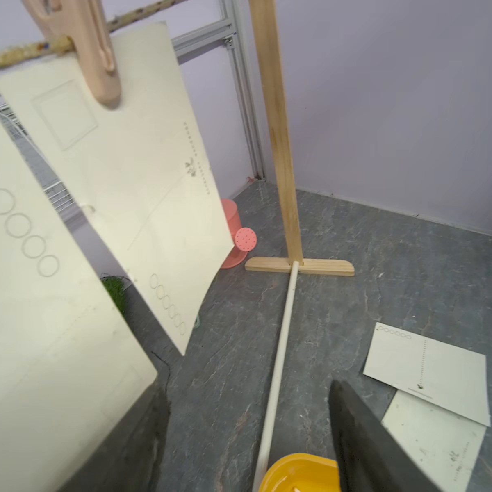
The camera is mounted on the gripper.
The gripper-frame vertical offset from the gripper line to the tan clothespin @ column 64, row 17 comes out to 110 millimeters up.
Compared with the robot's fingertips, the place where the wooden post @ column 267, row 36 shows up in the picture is higher.
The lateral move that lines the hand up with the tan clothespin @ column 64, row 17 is 63 millimeters left.
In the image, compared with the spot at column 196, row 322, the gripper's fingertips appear lower.
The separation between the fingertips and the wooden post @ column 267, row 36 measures 338 millimeters.
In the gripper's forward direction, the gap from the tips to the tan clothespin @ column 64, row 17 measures 58 millimeters.
